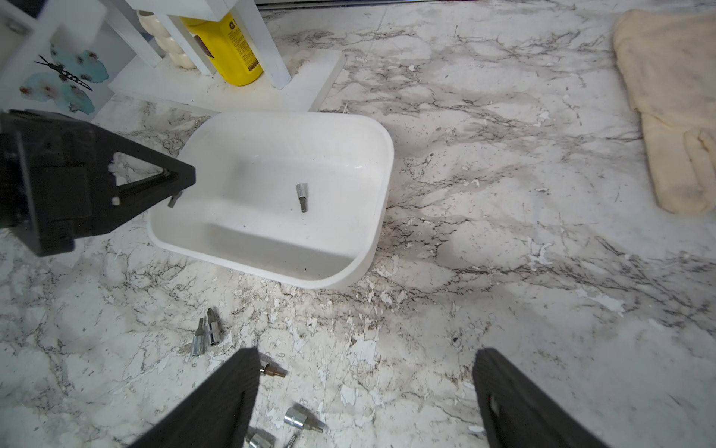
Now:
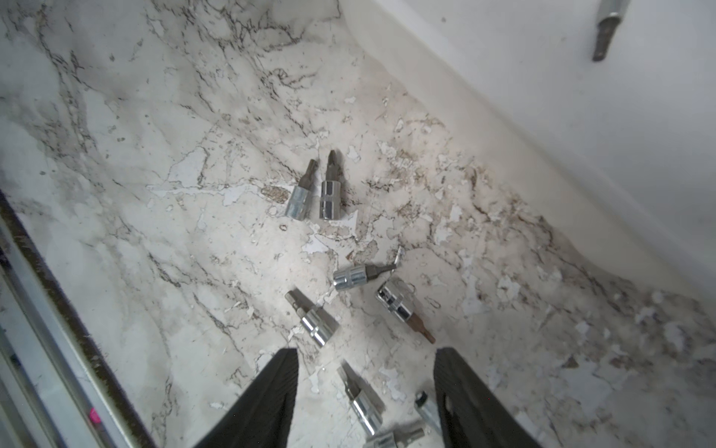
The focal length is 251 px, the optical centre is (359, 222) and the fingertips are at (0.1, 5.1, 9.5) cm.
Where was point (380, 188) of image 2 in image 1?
[239, 312]
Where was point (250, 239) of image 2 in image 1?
[176, 384]
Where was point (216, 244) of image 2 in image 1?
[157, 401]
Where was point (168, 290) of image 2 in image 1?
out of view
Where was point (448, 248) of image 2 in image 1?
[279, 321]
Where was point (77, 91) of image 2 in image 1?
[62, 360]
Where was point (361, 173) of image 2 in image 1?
[228, 311]
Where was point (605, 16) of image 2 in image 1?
[299, 197]
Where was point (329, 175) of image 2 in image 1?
[209, 320]
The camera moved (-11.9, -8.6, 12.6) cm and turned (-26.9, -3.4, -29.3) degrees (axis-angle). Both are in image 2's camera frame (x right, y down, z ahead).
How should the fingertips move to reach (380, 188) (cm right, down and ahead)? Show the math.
Same point in image 1: (239, 312)
Lens distortion: small
Corrected for the turn = (239, 312) rotated by (26.9, 3.4, 29.3) degrees = (258, 130)
Disparity in x = 258 − 380 = -122 px
Pixels from centre = 258 − 359 = -101 px
Depth = (focal length × move right − pixels from centre × move ahead) / disparity = (251 × (-11.9) − (-101) × 12.6) / (-122) = (-2986.9 − (-1272.6)) / (-122) = -1714.3 / (-122) = 14.1 cm
Right of the camera = (x − centre x) × depth / focal length = (380 − 359) × 14.1 / 251 = 1.2 cm
Down from the camera = (y − centre y) × depth / focal length = (188 − 222) × 14.1 / 251 = -1.9 cm
Offset = (right, down, depth) − fingertips = (1.2, -1.9, 14.1) − (0.1, 5.1, 9.5) = (1.1, -7.0, 4.6) cm
Between the fingers? no
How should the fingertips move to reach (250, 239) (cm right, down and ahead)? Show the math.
Same point in image 1: (176, 384)
Lens distortion: small, but non-square pixels can throw off triangulation
Depth ≈ 15.2 cm
Right of the camera = (x − centre x) × depth / focal length = (250 − 359) × 15.2 / 251 = -6.6 cm
Down from the camera = (y − centre y) × depth / focal length = (239 − 222) × 15.2 / 251 = 1.0 cm
Offset = (right, down, depth) − fingertips = (-6.6, 1.0, 15.2) − (0.1, 5.1, 9.5) = (-6.7, -4.1, 5.7) cm
Between the fingers? no
